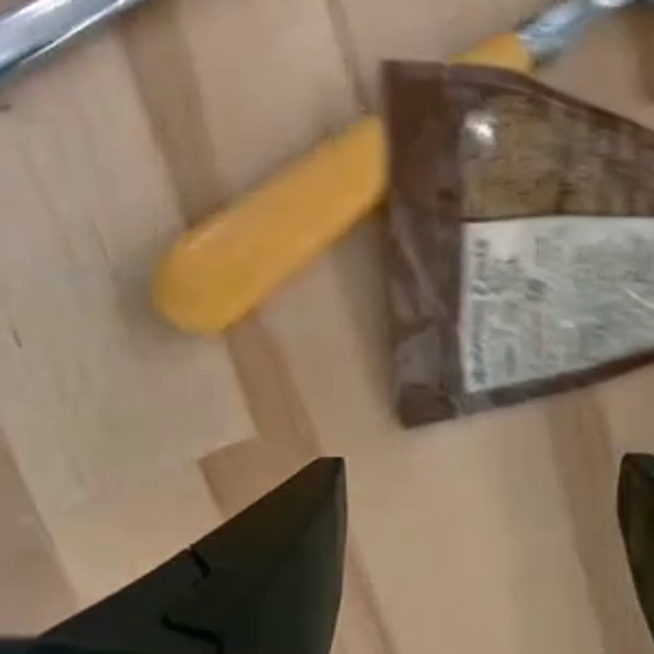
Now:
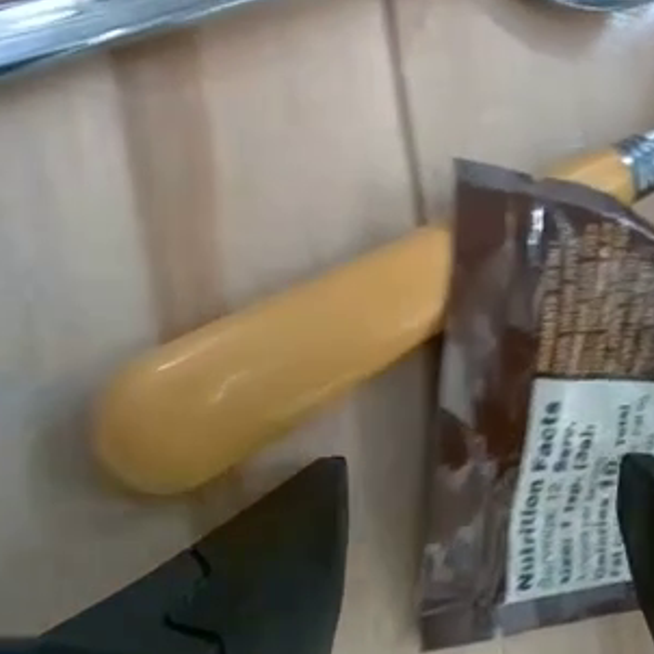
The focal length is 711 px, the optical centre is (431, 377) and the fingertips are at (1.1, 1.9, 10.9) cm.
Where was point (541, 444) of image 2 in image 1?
[476, 273]
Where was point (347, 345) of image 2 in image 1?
[318, 214]
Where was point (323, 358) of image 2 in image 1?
[302, 225]
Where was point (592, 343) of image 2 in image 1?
[506, 191]
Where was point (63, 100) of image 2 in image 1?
[86, 62]
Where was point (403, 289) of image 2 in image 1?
[354, 169]
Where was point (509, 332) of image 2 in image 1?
[439, 191]
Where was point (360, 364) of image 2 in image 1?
[329, 228]
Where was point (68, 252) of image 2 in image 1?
[111, 170]
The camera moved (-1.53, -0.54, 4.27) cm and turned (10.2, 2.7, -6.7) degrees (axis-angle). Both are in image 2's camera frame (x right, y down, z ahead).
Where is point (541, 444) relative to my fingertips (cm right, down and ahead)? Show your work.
Same point in image 1: (476, 273)
Lens distortion: small
With the camera's turn undone = (476, 273) rotated by (-10.2, -2.7, 6.7) degrees = (446, 404)
Parallax in x = 446 − 541 = -95 px
Pixels from centre = 446 − 431 = 15 px
Depth = (focal length × move right − pixels from centre × move ahead) ÷ parallax = (711 × (-1.53) − 15 × 4.27) ÷ (-95) = (-1087.83 − 64.05) ÷ (-95) = -1151.88 ÷ (-95) = 12.1 cm
Right of the camera = (x − centre x) × depth ÷ focal length = (541 − 431) × 12.1 ÷ 711 = 1.9 cm
Down from the camera = (y − centre y) × depth ÷ focal length = (444 − 377) × 12.1 ÷ 711 = 1.1 cm
Offset = (right, down, depth) − fingertips = (1.9, 1.1, 12.1) − (1.1, 1.9, 10.9) = (0.8, -0.8, 1.2) cm
If I closed now, would that point be between the fingertips? maybe
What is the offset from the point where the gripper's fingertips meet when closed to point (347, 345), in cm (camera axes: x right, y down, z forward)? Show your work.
Same point in image 1: (318, 214)
Lens distortion: small
With the camera's turn undone = (318, 214) rotated by (-10.2, -2.7, 6.7) degrees = (299, 329)
Parallax in x = 299 − 347 = -48 px
Pixels from centre = 299 − 431 = -132 px
Depth = (focal length × move right − pixels from centre × move ahead) ÷ parallax = (711 × (-1.53) − (-132) × 4.27) ÷ (-48) = (-1087.83 − (-563.64)) ÷ (-48) = -524.19 ÷ (-48) = 10.9 cm
Right of the camera = (x − centre x) × depth ÷ focal length = (347 − 431) × 10.9 ÷ 711 = -1.3 cm
Down from the camera = (y − centre y) × depth ÷ focal length = (345 − 377) × 10.9 ÷ 711 = -0.5 cm
Offset = (right, down, depth) − fingertips = (-1.3, -0.5, 10.9) − (1.1, 1.9, 10.9) = (-2.4, -2.4, 0.0) cm
If I closed now, would that point be between the fingertips? no
